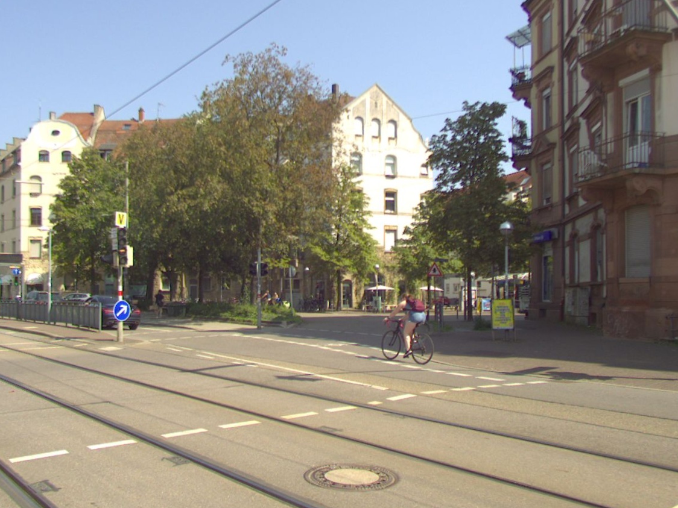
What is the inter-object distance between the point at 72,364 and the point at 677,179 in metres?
16.1

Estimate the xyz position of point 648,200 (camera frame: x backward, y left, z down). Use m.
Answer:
(-17.79, -8.63, -1.45)

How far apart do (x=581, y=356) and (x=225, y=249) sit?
79.3 ft

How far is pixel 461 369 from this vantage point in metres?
13.4

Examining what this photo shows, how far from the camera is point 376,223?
57124 millimetres

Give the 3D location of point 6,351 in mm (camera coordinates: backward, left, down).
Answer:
(-15498, 9003, 2555)

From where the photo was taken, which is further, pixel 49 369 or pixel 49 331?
pixel 49 331

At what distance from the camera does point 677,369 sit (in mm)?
12462

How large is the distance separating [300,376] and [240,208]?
17384 millimetres

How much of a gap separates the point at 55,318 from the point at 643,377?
72.0 feet

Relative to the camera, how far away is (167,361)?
1288 cm

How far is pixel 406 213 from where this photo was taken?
58412mm

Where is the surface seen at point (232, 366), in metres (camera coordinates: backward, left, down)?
(-11.99, 2.17, 2.22)

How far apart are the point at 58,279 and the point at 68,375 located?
5631cm

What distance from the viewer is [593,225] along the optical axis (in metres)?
24.1

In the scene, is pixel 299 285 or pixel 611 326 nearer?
pixel 611 326

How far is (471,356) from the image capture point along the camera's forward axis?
51.3ft

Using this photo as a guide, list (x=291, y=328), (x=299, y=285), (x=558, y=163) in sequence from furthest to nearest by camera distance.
(x=299, y=285)
(x=558, y=163)
(x=291, y=328)

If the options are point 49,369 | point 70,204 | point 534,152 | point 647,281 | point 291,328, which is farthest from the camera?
point 70,204

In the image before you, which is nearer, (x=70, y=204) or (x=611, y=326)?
(x=611, y=326)

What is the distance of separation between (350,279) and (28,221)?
119 ft

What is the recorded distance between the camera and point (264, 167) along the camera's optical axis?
26.7m

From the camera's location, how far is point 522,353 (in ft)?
52.2
